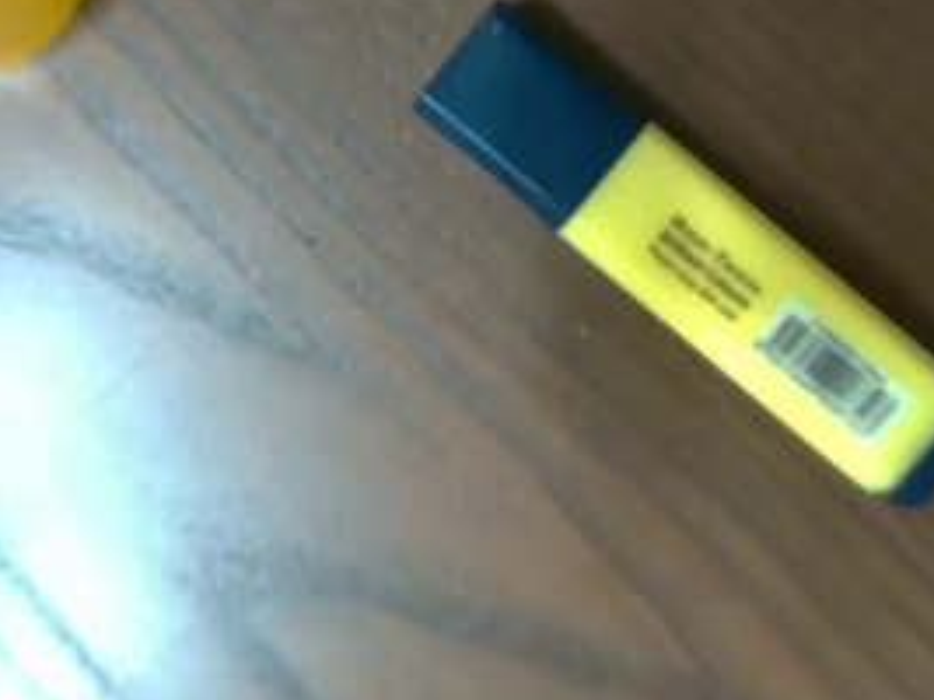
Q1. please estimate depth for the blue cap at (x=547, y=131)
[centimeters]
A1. Close to 19 centimeters.

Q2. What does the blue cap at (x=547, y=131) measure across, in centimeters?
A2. My estimate is 2 centimeters.

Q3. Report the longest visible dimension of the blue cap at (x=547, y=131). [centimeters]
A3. around 3 centimeters

